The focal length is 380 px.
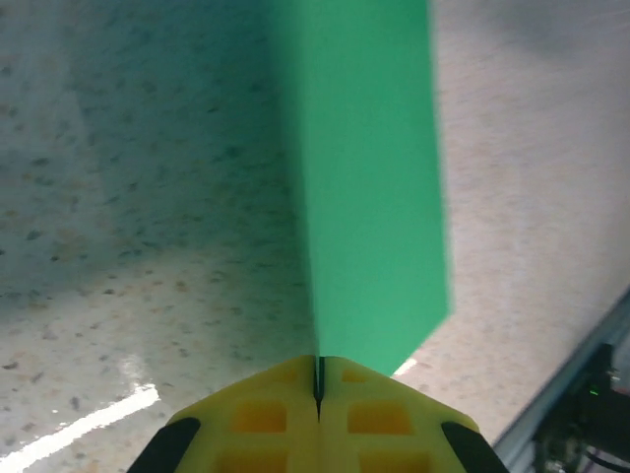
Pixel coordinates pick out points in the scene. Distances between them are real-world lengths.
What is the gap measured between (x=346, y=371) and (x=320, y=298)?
96mm

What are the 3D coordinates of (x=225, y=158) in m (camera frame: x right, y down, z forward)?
(-0.033, -0.029, 0.141)

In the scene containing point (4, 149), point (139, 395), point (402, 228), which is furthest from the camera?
point (402, 228)

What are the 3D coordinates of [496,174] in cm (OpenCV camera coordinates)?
(12.6, -4.2, 26.4)

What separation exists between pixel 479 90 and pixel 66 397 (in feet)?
0.858

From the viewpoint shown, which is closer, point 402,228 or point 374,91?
point 374,91

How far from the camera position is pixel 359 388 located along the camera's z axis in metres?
0.073

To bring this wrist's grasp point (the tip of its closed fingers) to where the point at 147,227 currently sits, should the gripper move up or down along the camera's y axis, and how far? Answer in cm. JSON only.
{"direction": "up", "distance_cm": 3.7}

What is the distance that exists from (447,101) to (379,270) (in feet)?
0.351

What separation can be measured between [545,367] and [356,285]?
0.920 ft

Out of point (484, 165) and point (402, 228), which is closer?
point (402, 228)

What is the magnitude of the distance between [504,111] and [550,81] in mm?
79

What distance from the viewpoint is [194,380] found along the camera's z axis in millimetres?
143

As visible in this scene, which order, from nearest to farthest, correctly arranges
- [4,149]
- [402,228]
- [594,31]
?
[4,149] → [402,228] → [594,31]

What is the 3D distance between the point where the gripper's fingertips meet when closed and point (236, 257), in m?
0.069

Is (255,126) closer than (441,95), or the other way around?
(255,126)

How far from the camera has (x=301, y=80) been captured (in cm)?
15.8

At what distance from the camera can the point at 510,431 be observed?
32.5cm

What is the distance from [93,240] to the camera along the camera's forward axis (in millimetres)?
117

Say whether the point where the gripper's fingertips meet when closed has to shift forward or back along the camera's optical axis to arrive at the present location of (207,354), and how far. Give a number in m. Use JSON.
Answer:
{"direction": "forward", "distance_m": 0.051}

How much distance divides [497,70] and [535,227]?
134mm

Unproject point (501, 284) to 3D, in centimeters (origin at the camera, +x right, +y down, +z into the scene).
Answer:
(14.0, 3.6, 28.7)

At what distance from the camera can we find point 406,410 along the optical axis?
67 millimetres

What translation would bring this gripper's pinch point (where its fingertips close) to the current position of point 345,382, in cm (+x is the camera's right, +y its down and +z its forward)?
(0.5, -0.5, -1.8)

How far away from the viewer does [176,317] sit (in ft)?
0.446

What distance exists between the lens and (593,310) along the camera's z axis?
0.432 metres

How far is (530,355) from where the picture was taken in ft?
1.098
